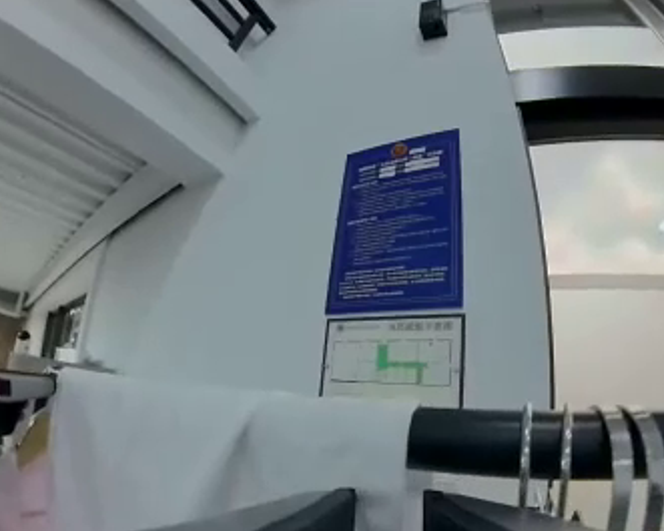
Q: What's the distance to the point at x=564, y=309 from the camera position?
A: 66.3 cm
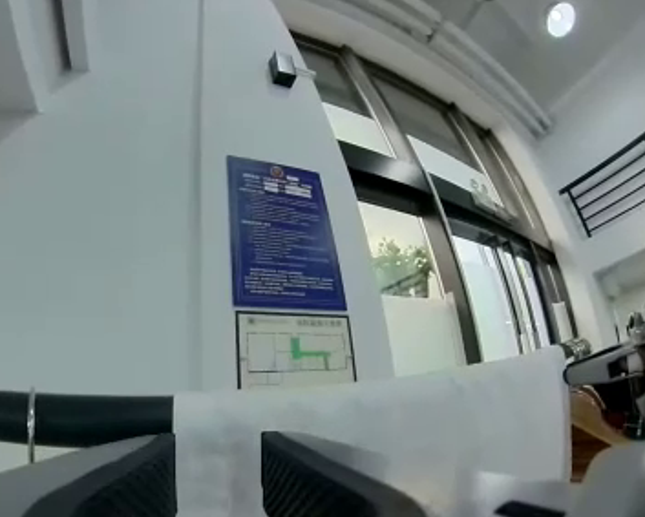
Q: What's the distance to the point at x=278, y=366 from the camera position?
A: 55.5 cm
